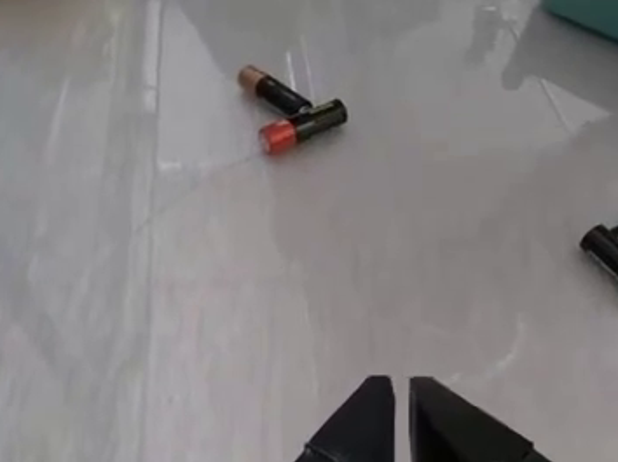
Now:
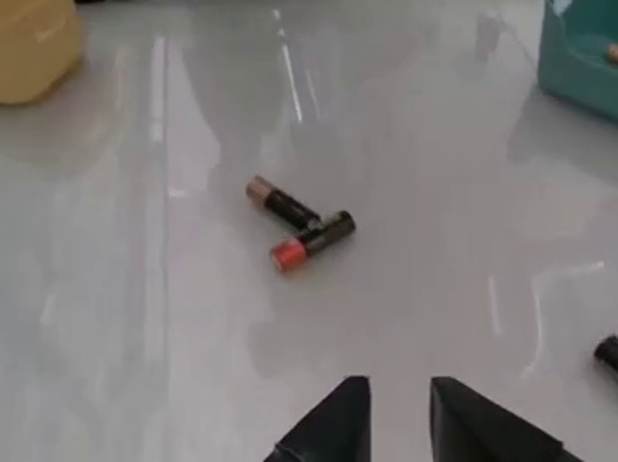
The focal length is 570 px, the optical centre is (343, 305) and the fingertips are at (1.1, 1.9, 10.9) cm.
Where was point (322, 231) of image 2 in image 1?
[313, 115]
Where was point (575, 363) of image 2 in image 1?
[561, 252]
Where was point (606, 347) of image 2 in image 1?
[593, 237]
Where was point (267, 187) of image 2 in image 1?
[260, 74]
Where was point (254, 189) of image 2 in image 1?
[246, 76]
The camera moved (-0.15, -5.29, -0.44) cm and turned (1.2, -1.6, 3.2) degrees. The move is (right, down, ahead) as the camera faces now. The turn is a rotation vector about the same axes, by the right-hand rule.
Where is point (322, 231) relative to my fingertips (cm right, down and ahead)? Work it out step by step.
In image 1: (313, 115)
Lens distortion: small
With the camera's turn undone = (313, 115) rotated by (-1.2, 1.6, -3.2) degrees = (319, 130)
Parallax in y = 130 - 231 = -101 px
Pixels from centre = 130 - 305 = -175 px
Depth = (focal length * move down - pixels from centre * move ahead) / parallax = (570 * (-5.29) - (-175) * (-0.44)) / (-101) = (-3015.3 - 77) / (-101) = -3092.3 / (-101) = 30.6 cm
Right of the camera = (x - centre x) * depth / focal length = (322 - 343) * 30.6 / 570 = -1.1 cm
Down from the camera = (y - centre y) * depth / focal length = (231 - 305) * 30.6 / 570 = -4.0 cm
Offset = (right, down, depth) - fingertips = (-1.1, -4.0, 30.6) - (1.1, 1.9, 10.9) = (-2.2, -5.9, 19.7) cm
If I closed now, would that point be between the fingertips? no
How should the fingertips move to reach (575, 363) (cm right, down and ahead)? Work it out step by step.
In image 1: (561, 252)
Lens distortion: small
With the camera's turn undone = (561, 252) rotated by (-1.2, 1.6, -3.2) degrees = (576, 251)
Parallax in y = 251 - 363 = -112 px
Pixels from centre = 251 - 305 = -54 px
Depth = (focal length * move down - pixels from centre * move ahead) / parallax = (570 * (-5.29) - (-54) * (-0.44)) / (-112) = (-3015.3 - 23.76) / (-112) = -3039.06 / (-112) = 27.1 cm
Right of the camera = (x - centre x) * depth / focal length = (575 - 343) * 27.1 / 570 = 11.0 cm
Down from the camera = (y - centre y) * depth / focal length = (363 - 305) * 27.1 / 570 = 2.8 cm
Offset = (right, down, depth) - fingertips = (11.0, 2.8, 27.1) - (1.1, 1.9, 10.9) = (9.9, 0.9, 16.2) cm
If I closed now, would that point be between the fingertips? no
